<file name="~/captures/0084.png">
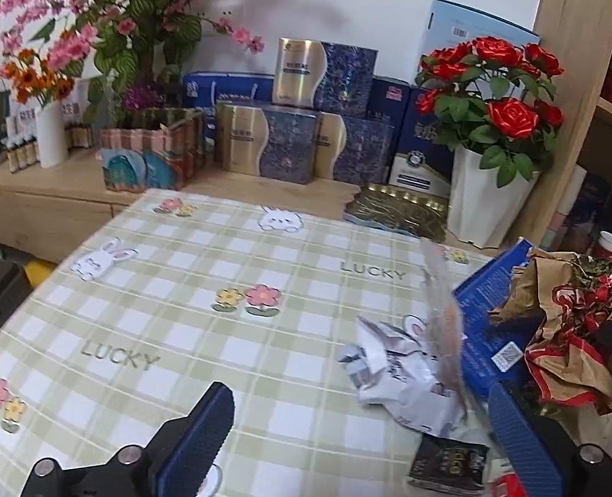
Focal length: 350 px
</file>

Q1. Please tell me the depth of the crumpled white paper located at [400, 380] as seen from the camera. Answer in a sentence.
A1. The z-distance from the camera to the crumpled white paper located at [400, 380] is 0.249 meters.

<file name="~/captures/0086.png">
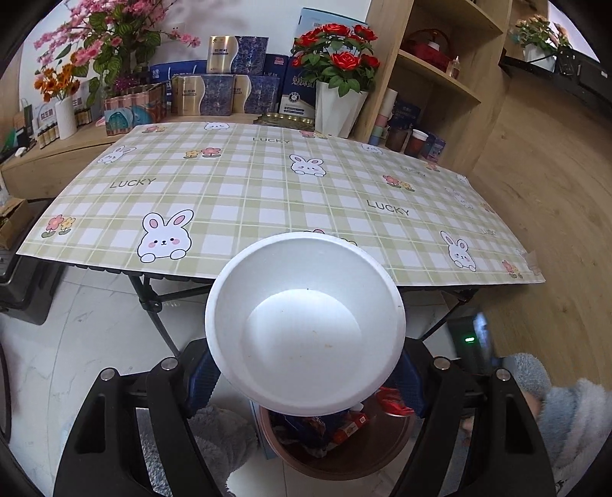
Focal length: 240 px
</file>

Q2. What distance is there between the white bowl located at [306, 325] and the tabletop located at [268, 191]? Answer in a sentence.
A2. A string stretched from the white bowl located at [306, 325] to the tabletop located at [268, 191] would measure 0.292 meters.

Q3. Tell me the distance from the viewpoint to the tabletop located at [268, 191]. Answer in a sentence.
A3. The camera's distance to the tabletop located at [268, 191] comes out to 0.364 meters.

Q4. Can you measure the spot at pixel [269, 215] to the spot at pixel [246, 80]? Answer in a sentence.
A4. distance from the spot at pixel [269, 215] to the spot at pixel [246, 80] is roughly 0.711 meters

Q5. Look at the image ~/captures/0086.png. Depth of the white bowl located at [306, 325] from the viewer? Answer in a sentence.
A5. The camera is separated from the white bowl located at [306, 325] by 0.112 meters.

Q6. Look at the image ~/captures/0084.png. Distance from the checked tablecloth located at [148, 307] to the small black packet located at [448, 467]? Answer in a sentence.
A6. As the crow flies, the small black packet located at [448, 467] to the checked tablecloth located at [148, 307] is 0.349 meters.

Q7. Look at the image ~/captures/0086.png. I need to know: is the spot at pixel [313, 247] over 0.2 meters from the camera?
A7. No

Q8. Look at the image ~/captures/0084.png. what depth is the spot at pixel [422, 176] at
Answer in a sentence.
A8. The spot at pixel [422, 176] appears at a camera distance of 0.819 meters.

